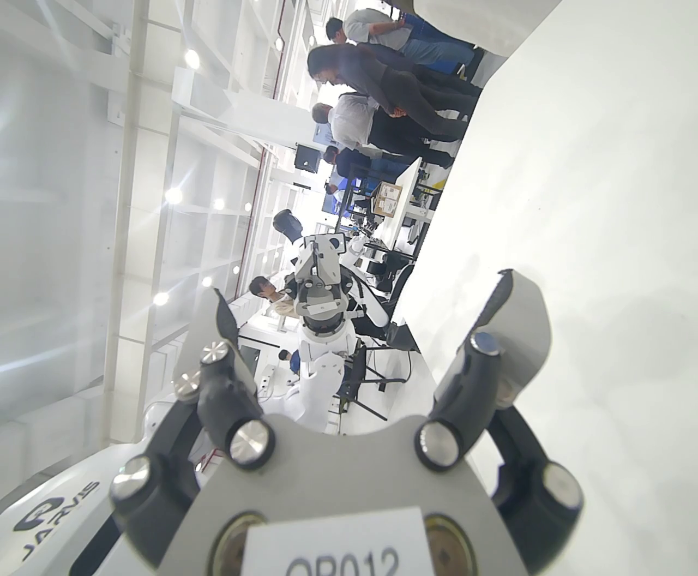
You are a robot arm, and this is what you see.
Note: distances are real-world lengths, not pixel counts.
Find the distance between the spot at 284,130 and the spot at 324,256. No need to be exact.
155 in
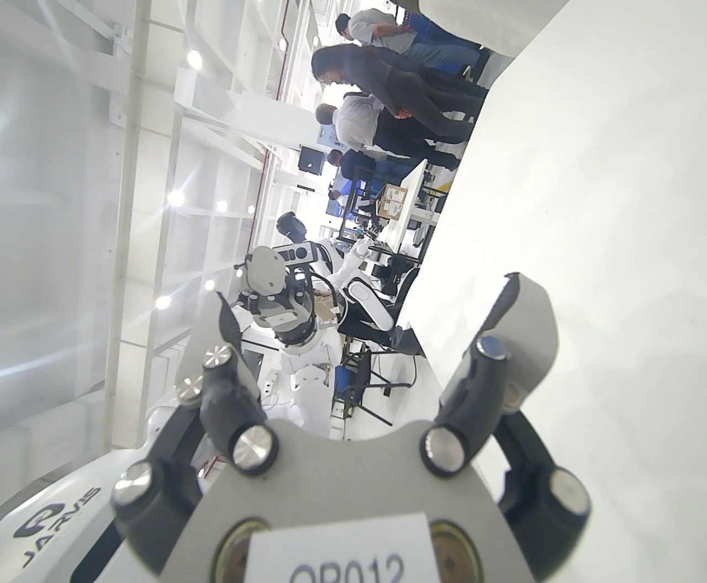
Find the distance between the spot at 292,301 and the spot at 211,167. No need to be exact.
178 in
